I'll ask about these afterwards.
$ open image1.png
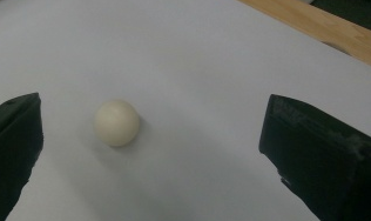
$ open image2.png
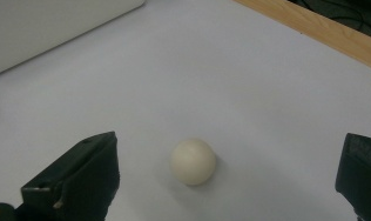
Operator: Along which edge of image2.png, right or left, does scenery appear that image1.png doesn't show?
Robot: Left.
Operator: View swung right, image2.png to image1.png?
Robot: Yes.
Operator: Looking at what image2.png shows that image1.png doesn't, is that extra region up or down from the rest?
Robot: Up.
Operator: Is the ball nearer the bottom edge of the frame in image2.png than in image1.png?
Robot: Yes.
